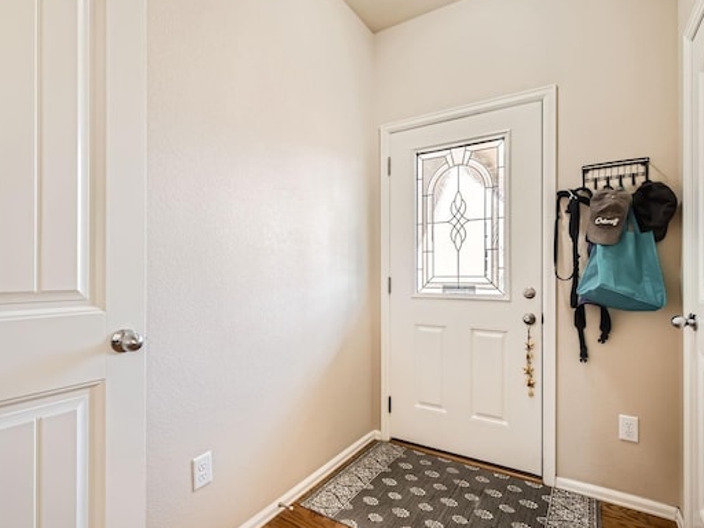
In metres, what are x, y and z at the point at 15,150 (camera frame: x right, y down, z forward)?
(-0.73, -0.25, 0.86)

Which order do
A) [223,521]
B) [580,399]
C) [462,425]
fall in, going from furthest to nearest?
[462,425]
[580,399]
[223,521]

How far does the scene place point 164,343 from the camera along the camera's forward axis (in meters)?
1.31

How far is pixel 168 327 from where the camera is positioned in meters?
1.32

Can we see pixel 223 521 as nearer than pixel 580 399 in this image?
Yes

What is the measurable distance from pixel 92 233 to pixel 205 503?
3.54ft

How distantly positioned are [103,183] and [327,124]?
1351 millimetres

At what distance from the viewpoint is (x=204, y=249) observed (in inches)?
57.2

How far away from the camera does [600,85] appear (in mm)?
1760

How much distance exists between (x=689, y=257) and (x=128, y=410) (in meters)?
2.01

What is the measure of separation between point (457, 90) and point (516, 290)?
1.21 metres

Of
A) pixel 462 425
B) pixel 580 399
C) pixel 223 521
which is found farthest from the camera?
pixel 462 425

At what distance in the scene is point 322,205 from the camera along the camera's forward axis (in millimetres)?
2063

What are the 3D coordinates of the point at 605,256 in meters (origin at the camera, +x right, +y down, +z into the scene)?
(1.11, -0.03, 1.58)

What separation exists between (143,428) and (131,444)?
49 mm

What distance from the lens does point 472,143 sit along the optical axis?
7.01 ft

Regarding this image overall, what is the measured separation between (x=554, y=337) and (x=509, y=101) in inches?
50.3

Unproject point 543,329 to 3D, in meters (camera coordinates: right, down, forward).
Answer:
(1.00, 0.34, 1.88)

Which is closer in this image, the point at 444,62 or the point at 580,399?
the point at 580,399

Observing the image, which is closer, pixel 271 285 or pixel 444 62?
pixel 271 285

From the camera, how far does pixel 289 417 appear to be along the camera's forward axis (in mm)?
1813

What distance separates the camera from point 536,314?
6.28ft

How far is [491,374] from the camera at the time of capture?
6.71 ft
